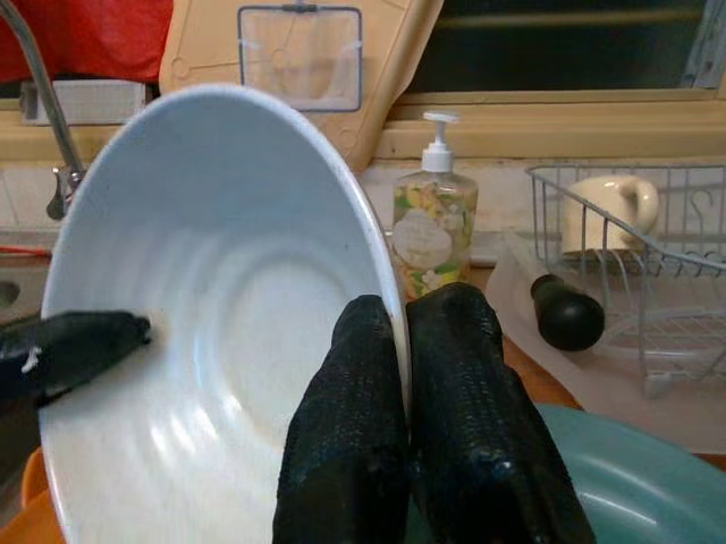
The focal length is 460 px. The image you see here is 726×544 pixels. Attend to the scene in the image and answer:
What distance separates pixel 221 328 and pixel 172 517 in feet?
0.235

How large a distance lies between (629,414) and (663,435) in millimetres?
20

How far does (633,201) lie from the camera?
0.408 meters

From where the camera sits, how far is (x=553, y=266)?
1.524 feet

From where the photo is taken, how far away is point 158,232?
0.183 metres

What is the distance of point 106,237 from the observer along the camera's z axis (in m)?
0.181

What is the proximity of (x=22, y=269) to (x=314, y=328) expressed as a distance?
0.579 metres

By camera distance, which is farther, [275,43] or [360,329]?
[275,43]

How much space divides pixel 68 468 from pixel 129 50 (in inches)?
20.79

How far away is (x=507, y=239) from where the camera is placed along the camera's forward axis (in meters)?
0.524

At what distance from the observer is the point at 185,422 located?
18.6 centimetres

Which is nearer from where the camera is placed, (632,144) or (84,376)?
(84,376)

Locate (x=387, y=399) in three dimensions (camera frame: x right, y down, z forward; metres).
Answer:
(0.003, 0.018, 0.063)

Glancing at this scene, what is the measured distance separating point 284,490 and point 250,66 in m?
0.490

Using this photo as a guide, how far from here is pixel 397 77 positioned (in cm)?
50.7

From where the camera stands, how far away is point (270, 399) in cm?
17.2

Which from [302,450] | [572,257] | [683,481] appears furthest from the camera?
[572,257]

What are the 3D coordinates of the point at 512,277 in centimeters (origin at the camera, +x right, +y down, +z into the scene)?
(14.8, 1.0, 44.9)

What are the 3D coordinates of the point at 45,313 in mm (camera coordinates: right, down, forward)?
(-126, 19, 181)

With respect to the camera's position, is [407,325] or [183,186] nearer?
[407,325]

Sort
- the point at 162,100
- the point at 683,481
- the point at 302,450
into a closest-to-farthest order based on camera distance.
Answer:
the point at 302,450 → the point at 162,100 → the point at 683,481

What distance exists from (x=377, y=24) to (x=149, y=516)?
1.565ft

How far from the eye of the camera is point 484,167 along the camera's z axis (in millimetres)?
530
